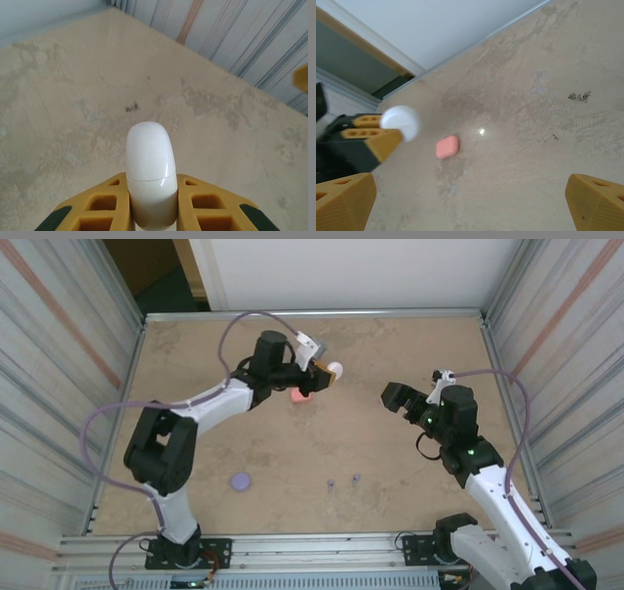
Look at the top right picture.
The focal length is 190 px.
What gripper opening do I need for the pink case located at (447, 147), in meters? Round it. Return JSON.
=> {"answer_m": 0.04}
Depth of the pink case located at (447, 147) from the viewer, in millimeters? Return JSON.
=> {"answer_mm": 411}
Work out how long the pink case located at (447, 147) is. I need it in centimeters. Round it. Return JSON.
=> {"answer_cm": 6}
